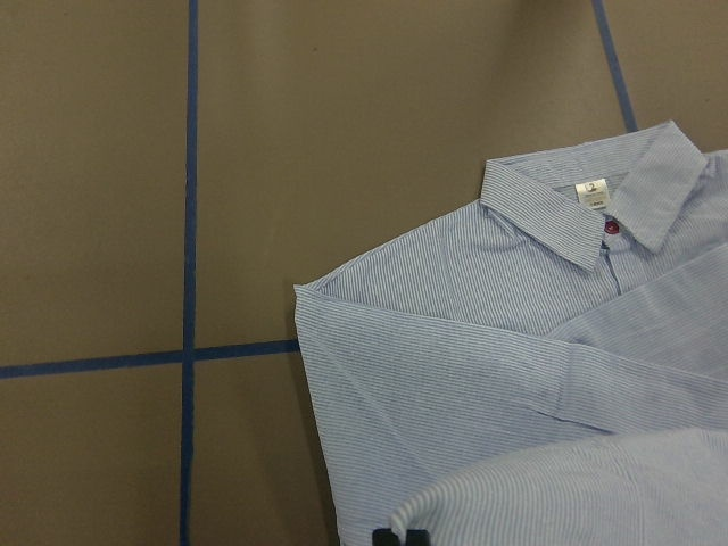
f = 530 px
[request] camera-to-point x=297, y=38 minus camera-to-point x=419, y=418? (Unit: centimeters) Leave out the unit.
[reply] 11.2
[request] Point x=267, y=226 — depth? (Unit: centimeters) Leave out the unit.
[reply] 45.9
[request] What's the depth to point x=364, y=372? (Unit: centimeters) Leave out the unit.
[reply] 41.5
